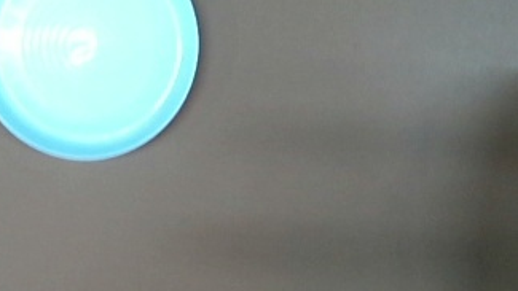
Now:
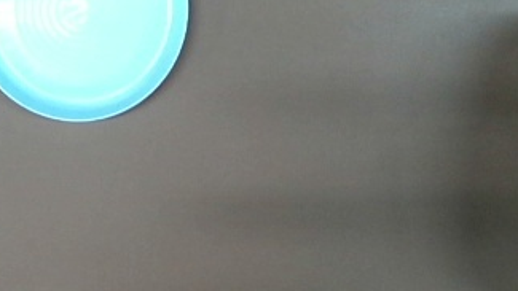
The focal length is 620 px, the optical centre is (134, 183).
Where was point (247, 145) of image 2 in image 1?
[253, 190]
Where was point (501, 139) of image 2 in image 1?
[513, 196]
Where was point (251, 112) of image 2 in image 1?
[257, 157]
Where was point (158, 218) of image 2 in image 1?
[158, 261]
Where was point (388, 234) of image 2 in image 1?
[393, 288]
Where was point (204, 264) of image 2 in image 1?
out of view
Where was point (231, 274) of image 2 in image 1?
out of view
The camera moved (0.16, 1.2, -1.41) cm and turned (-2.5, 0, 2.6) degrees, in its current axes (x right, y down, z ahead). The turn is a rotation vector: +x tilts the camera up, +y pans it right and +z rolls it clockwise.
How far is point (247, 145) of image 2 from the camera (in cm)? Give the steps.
In image 1: (253, 190)
Lens distortion: small
Corrected for the turn = (253, 190) rotated by (2.5, 0, -2.6) degrees = (253, 158)
Disparity in y = 158 − 145 = 13 px
Pixels from centre = 158 − 183 = -25 px
Depth = (focal length × move down − pixels from centre × move ahead) / disparity = (620 × 1.2 − (-25) × (-1.41)) / 13 = (744 − 35.25) / 13 = 708.75 / 13 = 54.5 cm
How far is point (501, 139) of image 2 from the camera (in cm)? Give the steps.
In image 1: (513, 196)
Lens distortion: small
Corrected for the turn = (513, 196) rotated by (2.5, 0, -2.6) degrees = (513, 152)
Disparity in y = 152 − 139 = 13 px
Pixels from centre = 152 − 183 = -31 px
Depth = (focal length × move down − pixels from centre × move ahead) / disparity = (620 × 1.2 − (-31) × (-1.41)) / 13 = (744 − 43.71) / 13 = 700.29 / 13 = 53.9 cm
